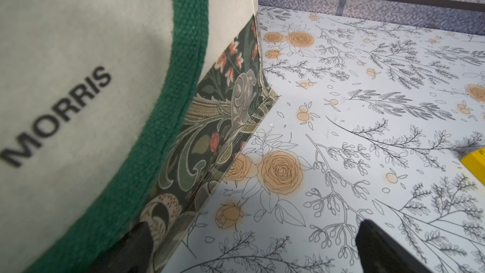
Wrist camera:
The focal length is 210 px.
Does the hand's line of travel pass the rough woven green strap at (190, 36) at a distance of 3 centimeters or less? nope
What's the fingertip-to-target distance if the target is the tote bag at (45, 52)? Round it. 9 centimeters
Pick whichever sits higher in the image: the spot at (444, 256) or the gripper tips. the gripper tips
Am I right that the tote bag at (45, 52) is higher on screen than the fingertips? yep
